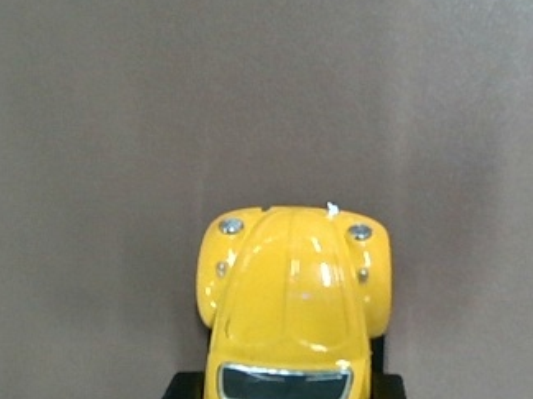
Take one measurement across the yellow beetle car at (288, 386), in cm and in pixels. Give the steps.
Real size ≈ 3.6 cm
Edge pixels: (204, 386), (370, 387)
Size in the image = sqrt((370 - 204)^2 + (387 - 386)^2) = 166 px
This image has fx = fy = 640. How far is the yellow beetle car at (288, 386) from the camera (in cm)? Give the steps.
Depth = focal length * real size / size in the image = 640 * 3.6 / 166 = 13.9 cm
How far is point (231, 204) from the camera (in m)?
0.170
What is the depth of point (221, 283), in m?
0.147
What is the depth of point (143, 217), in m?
0.171
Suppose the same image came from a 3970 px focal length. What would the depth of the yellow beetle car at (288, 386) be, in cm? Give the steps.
Depth = focal length * real size / size in the image = 3970 * 3.6 / 166 = 86.1 cm
